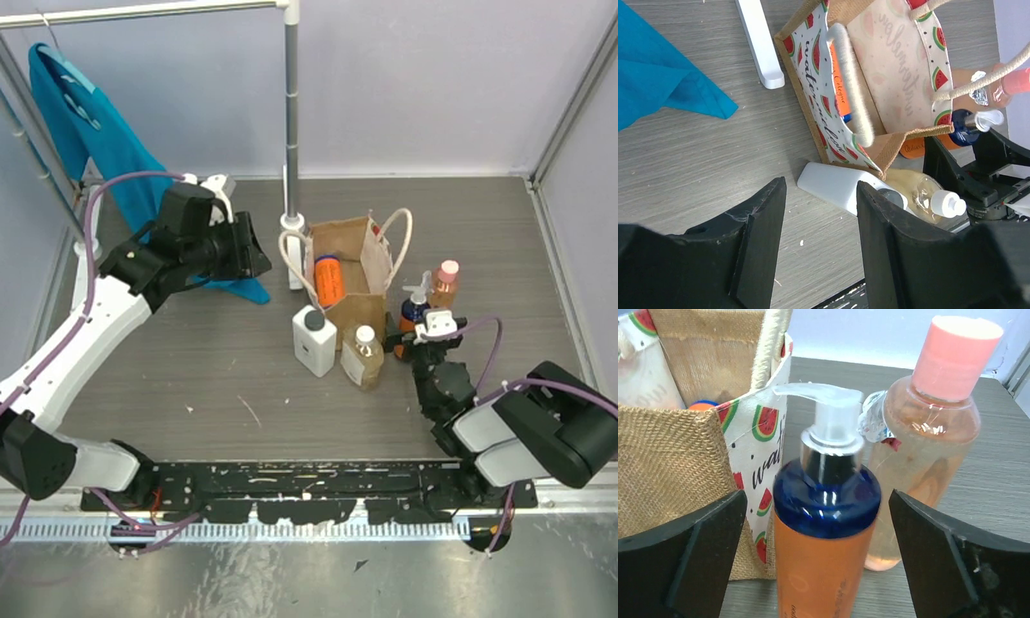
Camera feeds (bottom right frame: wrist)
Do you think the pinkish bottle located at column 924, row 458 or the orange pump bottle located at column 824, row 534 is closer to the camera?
The orange pump bottle is the nearer one.
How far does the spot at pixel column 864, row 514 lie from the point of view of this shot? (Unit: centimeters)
I'd say 11.2 cm.
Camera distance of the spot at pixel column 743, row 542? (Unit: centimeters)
Close to 18.4 cm.
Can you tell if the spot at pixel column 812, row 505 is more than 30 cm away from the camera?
No
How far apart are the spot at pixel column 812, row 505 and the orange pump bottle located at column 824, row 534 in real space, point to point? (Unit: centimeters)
Close to 1.4 cm.
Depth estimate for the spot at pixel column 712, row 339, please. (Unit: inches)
Close to 10.5 in.
